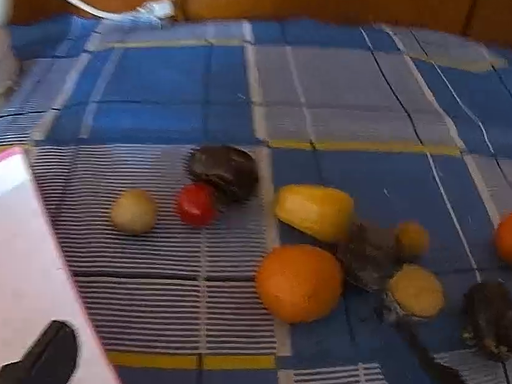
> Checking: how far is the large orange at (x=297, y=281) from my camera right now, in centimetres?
About 16.9 centimetres.
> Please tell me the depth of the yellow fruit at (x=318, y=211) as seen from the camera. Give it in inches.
About 8.2 inches.
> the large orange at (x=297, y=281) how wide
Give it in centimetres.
About 4.2 centimetres.
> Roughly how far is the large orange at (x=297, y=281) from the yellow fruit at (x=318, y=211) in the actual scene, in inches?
About 2.1 inches.
